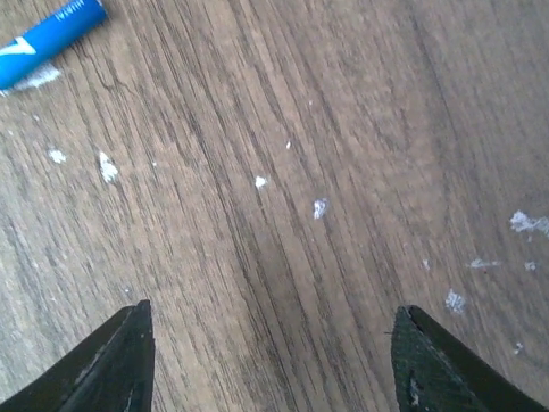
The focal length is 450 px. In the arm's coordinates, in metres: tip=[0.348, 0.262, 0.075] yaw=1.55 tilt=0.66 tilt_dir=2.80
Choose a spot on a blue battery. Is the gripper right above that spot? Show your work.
Blue battery: at (7, 65)
Spot straight below the gripper: (250, 304)
Gap right in the image ≈ -0.081 m
Gap up in the image ≈ 0.075 m
Image right, in the arm's axes = (cos(yaw), sin(yaw)) = (cos(1.55), sin(1.55)) = (0.021, 1.000)
Image up, in the arm's axes = (-sin(yaw), cos(yaw)) = (-1.000, 0.021)
Move = gap right × image right + gap up × image up = -0.081 × (0.021, 1.000) + 0.075 × (-1.000, 0.021) = (-0.077, -0.079) m
Target = tip + move = (0.348, 0.262) + (-0.077, -0.079) = (0.271, 0.183) m
Length of the move = √((-0.077)² + (-0.079)²) = 0.110 m
Lined up (within 0.02 m)? 0.110 ≥ 0.02, so no
